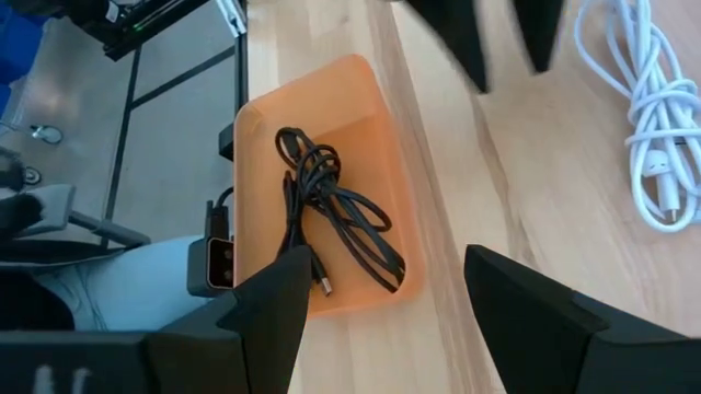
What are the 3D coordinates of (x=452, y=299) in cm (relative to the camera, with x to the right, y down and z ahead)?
(6.8, 6.8, 23.8)

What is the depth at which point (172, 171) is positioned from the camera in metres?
1.692

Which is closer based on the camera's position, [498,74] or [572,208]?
[572,208]

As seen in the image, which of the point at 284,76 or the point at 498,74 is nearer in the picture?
the point at 498,74

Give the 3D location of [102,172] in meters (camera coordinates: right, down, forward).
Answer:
(-1.420, -0.152, 1.992)

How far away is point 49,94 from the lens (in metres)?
2.566

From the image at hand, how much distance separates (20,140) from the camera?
237.5 cm

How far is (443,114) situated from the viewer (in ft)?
0.926

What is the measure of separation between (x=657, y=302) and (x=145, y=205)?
1919mm

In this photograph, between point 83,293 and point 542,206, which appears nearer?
point 542,206

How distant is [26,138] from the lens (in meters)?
2.401

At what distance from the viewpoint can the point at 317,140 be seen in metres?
0.329

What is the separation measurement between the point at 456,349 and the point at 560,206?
11.4 cm

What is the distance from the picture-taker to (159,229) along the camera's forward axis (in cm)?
160.3

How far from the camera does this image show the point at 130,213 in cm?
174.3

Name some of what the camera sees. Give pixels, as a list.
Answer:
- black USB-C cable (294, 216)

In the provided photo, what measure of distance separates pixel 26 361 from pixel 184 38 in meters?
2.411

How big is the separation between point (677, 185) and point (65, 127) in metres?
3.115
